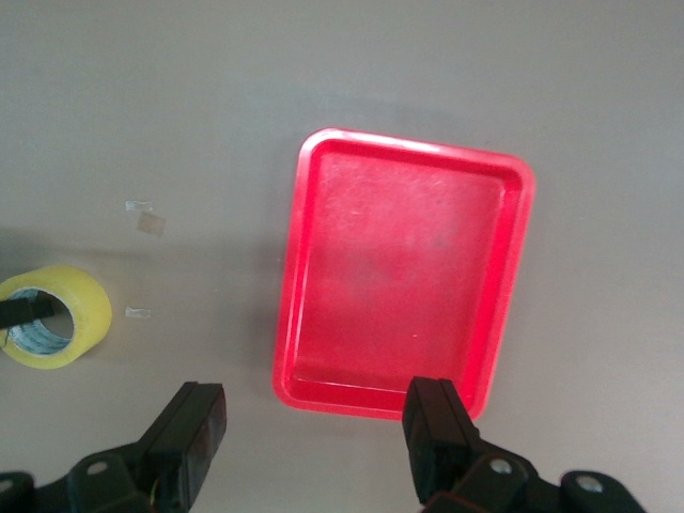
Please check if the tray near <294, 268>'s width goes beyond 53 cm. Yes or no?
No.
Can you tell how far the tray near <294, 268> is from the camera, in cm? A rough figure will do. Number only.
47
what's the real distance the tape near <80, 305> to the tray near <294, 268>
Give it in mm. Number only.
238
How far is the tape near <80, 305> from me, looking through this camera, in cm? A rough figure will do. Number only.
45
